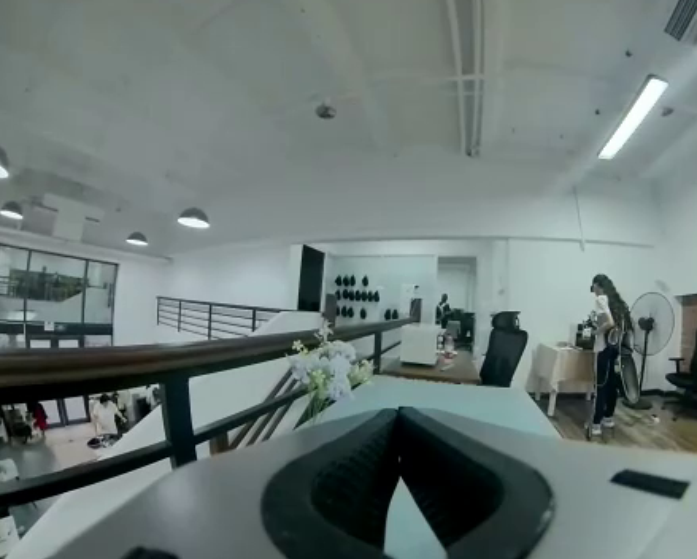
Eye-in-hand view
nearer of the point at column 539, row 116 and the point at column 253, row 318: point at column 539, row 116
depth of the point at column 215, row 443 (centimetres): 182
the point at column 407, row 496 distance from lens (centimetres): 38
